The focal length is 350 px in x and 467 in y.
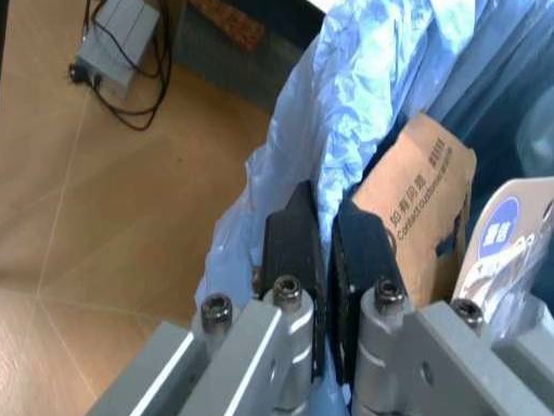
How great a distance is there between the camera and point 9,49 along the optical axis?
86.5 cm

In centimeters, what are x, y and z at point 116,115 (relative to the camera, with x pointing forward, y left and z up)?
(96.2, 43.5, 18.7)

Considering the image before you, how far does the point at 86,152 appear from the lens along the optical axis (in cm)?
89.0

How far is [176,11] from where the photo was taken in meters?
1.173

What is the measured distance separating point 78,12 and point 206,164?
1.553 ft

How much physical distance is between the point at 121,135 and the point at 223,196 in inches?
11.95

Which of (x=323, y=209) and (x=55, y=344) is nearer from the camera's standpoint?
(x=323, y=209)

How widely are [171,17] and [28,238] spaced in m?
0.670

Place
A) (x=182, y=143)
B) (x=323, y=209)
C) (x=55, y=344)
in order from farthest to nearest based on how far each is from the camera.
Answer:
1. (x=182, y=143)
2. (x=55, y=344)
3. (x=323, y=209)

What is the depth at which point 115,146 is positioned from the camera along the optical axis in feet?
3.065

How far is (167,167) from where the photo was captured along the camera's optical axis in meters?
0.992

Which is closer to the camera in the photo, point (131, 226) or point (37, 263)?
point (37, 263)

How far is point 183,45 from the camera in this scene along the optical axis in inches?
42.82

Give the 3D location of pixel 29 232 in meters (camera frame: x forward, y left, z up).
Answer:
(0.778, 0.539, -0.041)

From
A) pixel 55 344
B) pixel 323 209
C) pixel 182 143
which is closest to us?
pixel 323 209

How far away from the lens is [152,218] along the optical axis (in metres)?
0.928

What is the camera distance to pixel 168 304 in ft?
2.897

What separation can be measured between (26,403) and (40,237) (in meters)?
0.256

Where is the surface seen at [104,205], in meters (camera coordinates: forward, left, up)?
(0.874, 0.423, 0.004)

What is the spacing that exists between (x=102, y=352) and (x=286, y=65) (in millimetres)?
820

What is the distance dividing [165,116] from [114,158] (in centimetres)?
18.1

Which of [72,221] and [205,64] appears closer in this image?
[72,221]

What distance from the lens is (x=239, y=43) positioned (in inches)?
43.73
